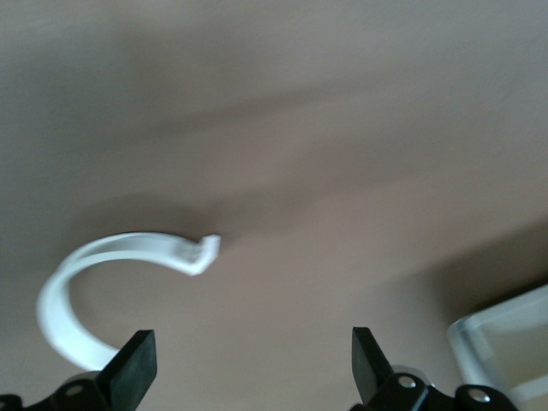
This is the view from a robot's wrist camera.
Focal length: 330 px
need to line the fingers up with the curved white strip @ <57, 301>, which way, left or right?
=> left
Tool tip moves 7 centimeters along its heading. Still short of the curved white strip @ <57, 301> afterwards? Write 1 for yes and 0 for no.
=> 1
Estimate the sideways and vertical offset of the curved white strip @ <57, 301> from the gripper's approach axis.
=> left by 17.6 centimeters, down by 2.7 centimeters
